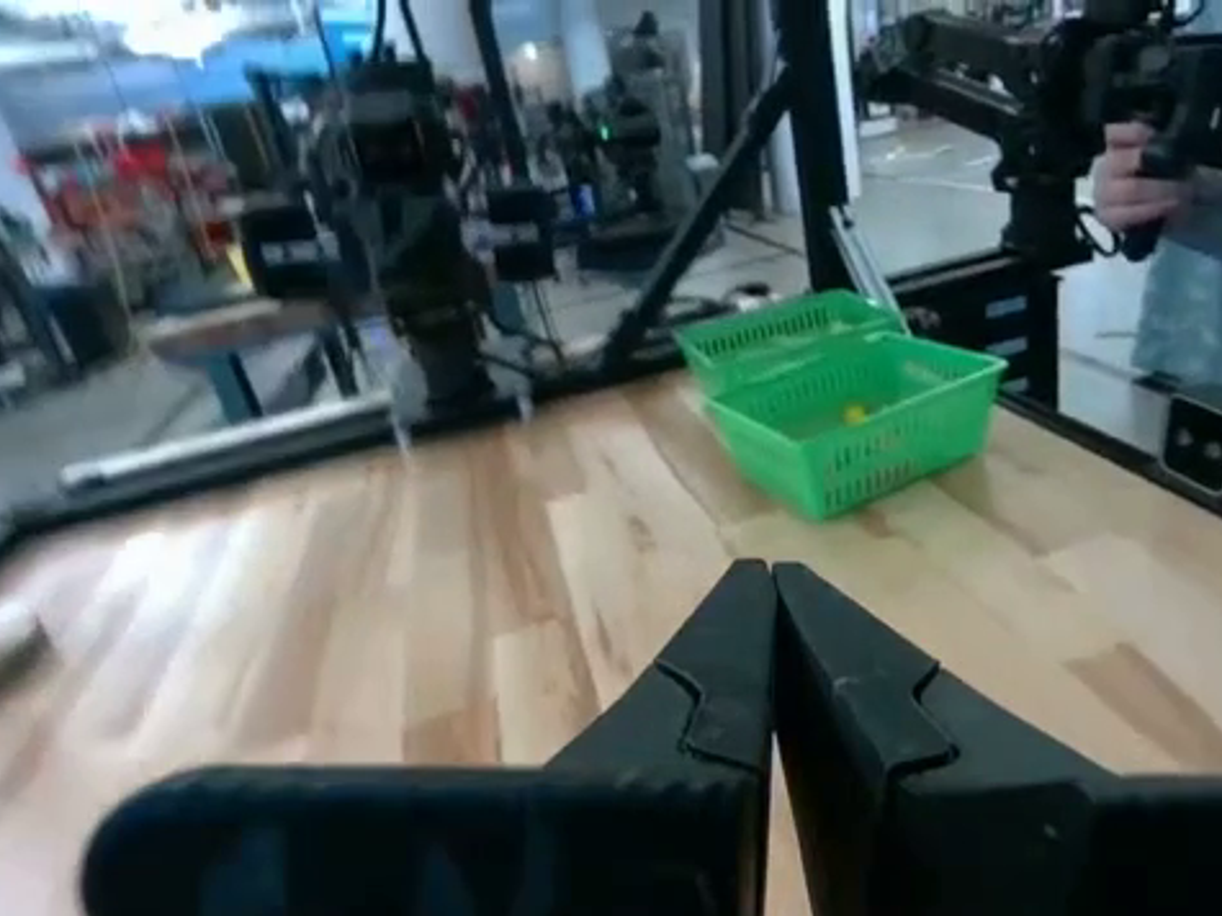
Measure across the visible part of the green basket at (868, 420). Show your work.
Actual size ≈ 16.8 cm
Opposite edges: (742, 467), (994, 358)
Apparent size = √((994 - 742)² + (467 - 358)²) = 275 px
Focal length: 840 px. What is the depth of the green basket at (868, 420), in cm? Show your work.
Distance from the camera = focal length · actual size / apparent size = 840 · 16.8 / 275 = 51.3 cm
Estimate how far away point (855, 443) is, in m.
0.47
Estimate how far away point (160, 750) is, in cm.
39.2
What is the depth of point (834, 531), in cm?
45.1
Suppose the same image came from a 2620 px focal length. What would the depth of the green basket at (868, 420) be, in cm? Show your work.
Distance from the camera = focal length · actual size / apparent size = 2620 · 16.8 / 275 = 160.1 cm
